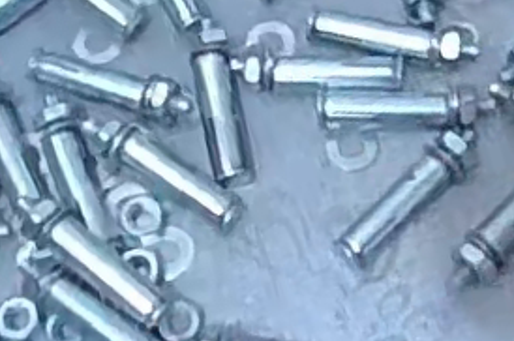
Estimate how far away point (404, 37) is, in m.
0.332
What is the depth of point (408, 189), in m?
0.314
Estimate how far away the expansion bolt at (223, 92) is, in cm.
33.3
